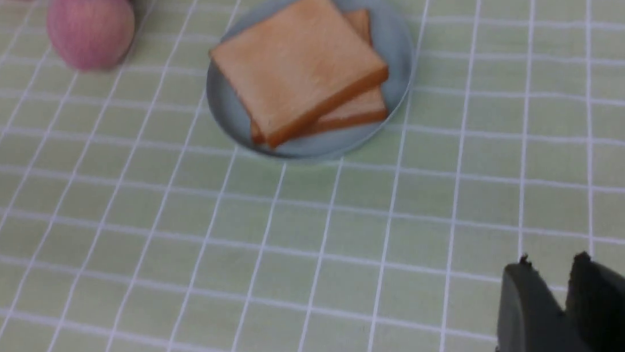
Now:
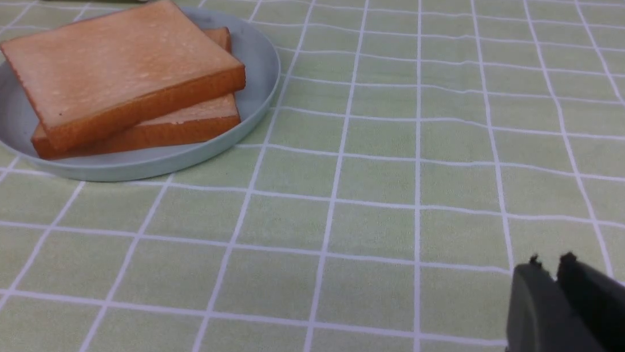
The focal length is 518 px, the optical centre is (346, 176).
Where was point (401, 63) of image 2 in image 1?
[515, 29]
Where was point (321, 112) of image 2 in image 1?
[446, 89]
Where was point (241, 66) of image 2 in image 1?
[385, 66]
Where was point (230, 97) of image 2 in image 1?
[377, 89]
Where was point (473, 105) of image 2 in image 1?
[576, 76]
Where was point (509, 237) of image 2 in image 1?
[590, 207]
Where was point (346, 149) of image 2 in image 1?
[467, 127]
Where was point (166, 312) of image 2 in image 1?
[357, 260]
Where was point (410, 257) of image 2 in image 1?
[515, 223]
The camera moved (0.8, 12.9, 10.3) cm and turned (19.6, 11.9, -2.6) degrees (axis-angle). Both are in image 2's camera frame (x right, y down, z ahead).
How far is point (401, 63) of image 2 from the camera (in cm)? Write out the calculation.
Same point in image 1: (515, 29)
Lens distortion: small
Without the rotation = (515, 29) rotated by (-19.6, -11.9, 2.6) degrees = (400, 218)
Shift in y = 218 - 63 = 155 px
Pixels from centre = 218 - 176 = 42 px
Depth = (focal length * move down - pixels from centre * move ahead) / shift = (518 * 12.9 - 42 * 10.3) / 155 = (6682.2 - 432.6) / 155 = 6249.6 / 155 = 40.3 cm
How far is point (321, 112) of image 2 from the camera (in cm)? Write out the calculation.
Same point in image 1: (446, 89)
Lens distortion: small
Without the rotation = (446, 89) rotated by (-19.6, -11.9, 2.6) degrees = (336, 271)
Shift in y = 271 - 112 = 159 px
Pixels from centre = 271 - 176 = 95 px
Depth = (focal length * move down - pixels from centre * move ahead) / shift = (518 * 12.9 - 95 * 10.3) / 159 = (6682.2 - 978.5) / 159 = 5703.7 / 159 = 35.9 cm
